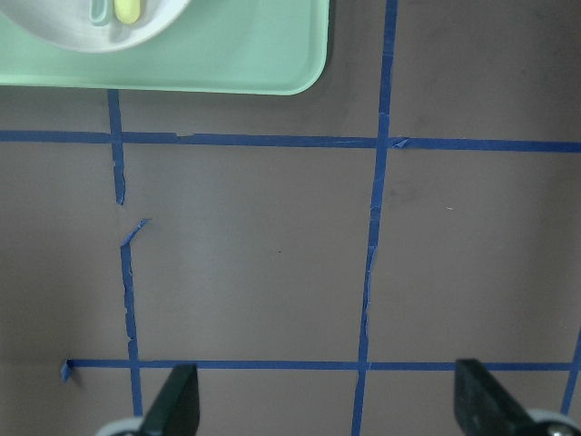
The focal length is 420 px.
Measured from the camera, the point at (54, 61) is 36.2 centimetres away.
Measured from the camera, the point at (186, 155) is 38.9 centimetres away.
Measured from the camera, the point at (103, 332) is 43.7 centimetres away.
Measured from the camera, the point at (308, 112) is 38.1 centimetres away.
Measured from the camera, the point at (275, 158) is 39.2 centimetres away.
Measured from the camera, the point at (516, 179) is 40.4 centimetres away.
